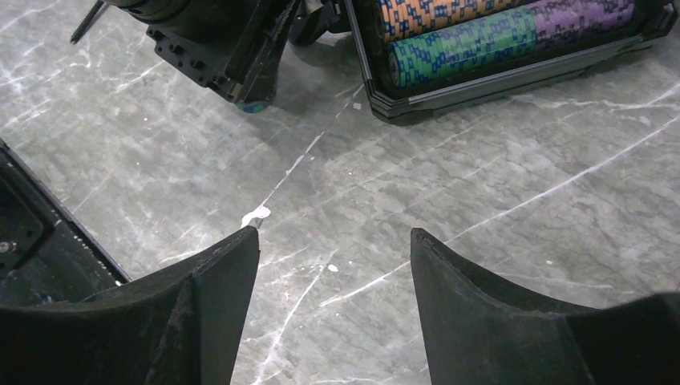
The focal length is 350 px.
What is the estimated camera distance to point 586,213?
270 millimetres

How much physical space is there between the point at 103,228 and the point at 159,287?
0.312m

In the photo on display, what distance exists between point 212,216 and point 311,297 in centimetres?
11.6

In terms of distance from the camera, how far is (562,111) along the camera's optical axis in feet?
0.928

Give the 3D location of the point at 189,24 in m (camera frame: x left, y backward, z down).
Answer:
(0.088, -0.195, -0.094)

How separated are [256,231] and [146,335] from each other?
8.0cm

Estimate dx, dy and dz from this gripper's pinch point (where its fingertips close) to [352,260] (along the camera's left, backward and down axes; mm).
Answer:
(-11, -143, 39)

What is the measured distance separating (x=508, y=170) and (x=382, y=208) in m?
0.107

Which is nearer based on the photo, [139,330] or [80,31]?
[139,330]

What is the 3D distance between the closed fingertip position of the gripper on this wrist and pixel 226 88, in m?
0.138

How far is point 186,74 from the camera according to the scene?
235 mm

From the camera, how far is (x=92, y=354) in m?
0.055

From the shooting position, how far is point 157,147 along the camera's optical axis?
1.091 feet

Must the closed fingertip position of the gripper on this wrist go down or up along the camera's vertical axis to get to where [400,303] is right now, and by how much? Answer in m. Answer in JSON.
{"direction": "down", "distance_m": 0.073}

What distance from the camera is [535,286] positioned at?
0.882 feet

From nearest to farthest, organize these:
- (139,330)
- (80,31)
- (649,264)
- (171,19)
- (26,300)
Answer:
(139,330) < (171,19) < (649,264) < (26,300) < (80,31)

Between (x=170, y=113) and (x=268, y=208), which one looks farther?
(x=170, y=113)

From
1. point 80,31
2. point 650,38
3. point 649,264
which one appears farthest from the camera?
point 80,31

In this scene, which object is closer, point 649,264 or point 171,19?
point 171,19

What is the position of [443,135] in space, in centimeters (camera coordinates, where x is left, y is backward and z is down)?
(-8.2, -29.4, -4.7)

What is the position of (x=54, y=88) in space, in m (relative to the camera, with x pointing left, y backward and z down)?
(0.305, -0.359, -0.107)

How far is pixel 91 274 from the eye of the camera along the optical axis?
324mm

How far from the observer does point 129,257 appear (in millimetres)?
322

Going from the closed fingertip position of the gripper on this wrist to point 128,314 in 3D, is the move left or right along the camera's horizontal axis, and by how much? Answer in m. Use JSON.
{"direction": "left", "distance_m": 0.033}

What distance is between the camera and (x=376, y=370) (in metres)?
0.278

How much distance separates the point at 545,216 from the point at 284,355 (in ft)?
0.791

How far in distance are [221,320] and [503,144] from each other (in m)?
0.259
